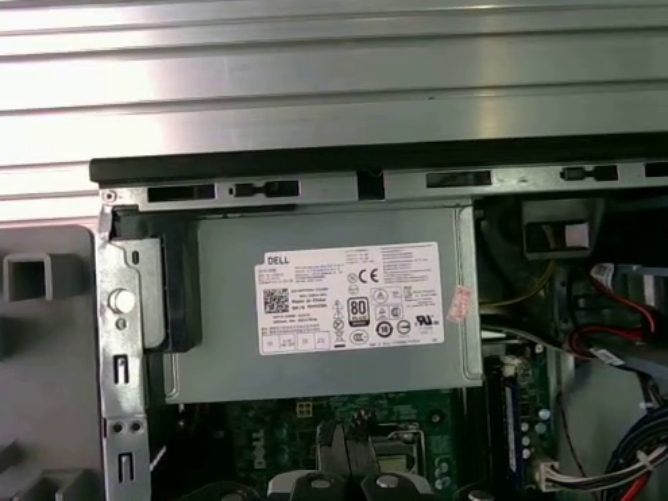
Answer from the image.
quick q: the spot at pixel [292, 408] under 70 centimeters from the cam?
Yes
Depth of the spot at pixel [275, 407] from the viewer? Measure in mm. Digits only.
360
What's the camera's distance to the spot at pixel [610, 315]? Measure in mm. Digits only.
351
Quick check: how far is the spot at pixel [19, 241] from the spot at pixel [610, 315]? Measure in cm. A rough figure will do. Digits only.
40
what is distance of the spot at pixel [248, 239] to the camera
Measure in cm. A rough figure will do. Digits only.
22
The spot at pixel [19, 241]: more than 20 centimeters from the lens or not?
Yes
